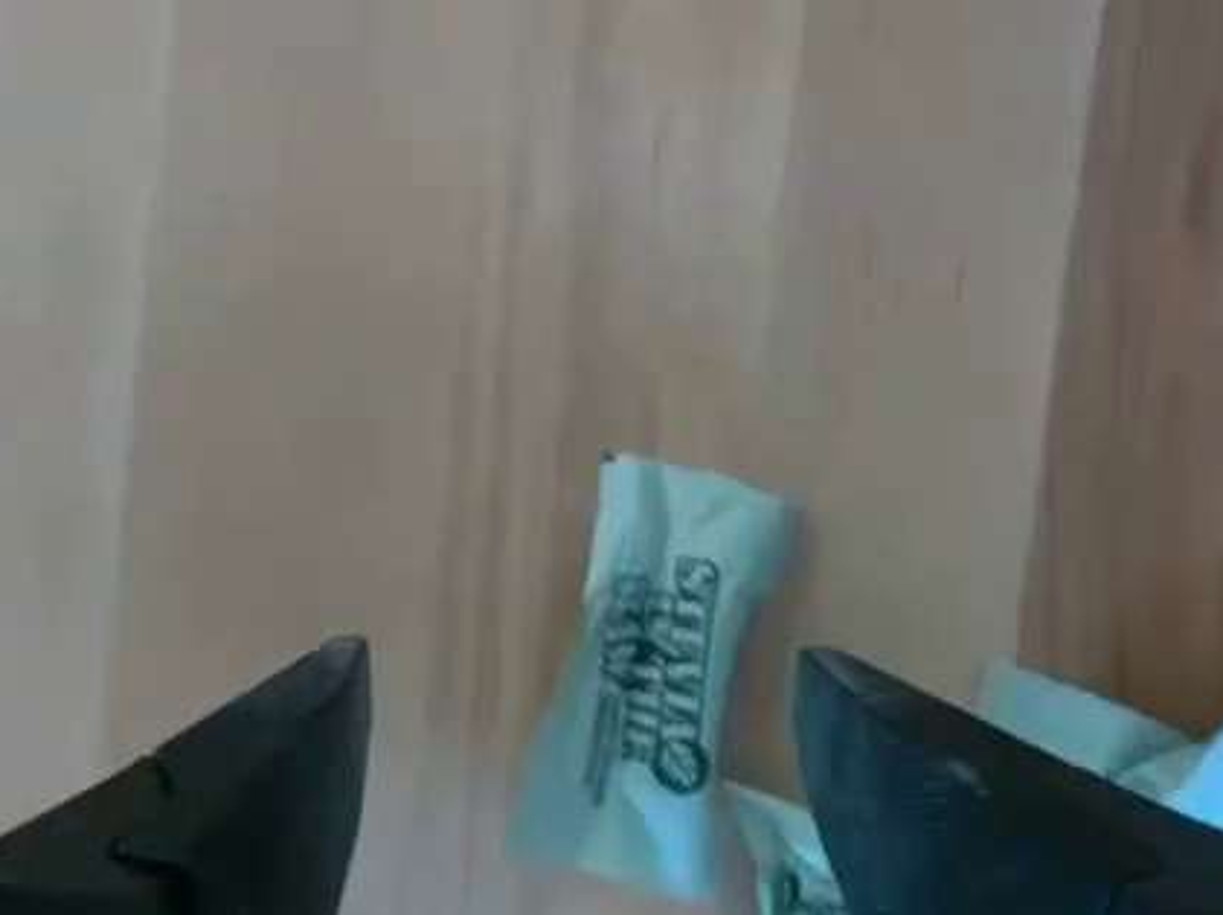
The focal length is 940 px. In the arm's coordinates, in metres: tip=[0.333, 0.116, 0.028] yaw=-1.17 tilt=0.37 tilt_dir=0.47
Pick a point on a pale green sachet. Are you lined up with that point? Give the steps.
Pale green sachet: pixel (689, 547)
Spot straight below the gripper: (587, 668)
Gap right in the picture ≈ 0.015 m
Gap up in the picture ≈ 0.017 m
Picture right, in the arm's axes = (cos(yaw), sin(yaw)) = (cos(-1.17), sin(-1.17)) = (0.390, -0.921)
Picture up, in the arm's axes = (-sin(yaw), cos(yaw)) = (0.921, 0.390)
Move = gap right · picture right + gap up · picture up = 0.015 · (0.390, -0.921) + 0.017 · (0.921, 0.390) = (0.022, -0.007) m
Target = tip + move = (0.333, 0.116) + (0.022, -0.007) = (0.355, 0.109) m
Distance to move = √(0.022² + (-0.007)²) = 0.023 m
Lined up (within 0.02 m)? 0.023 ≥ 0.02, so no
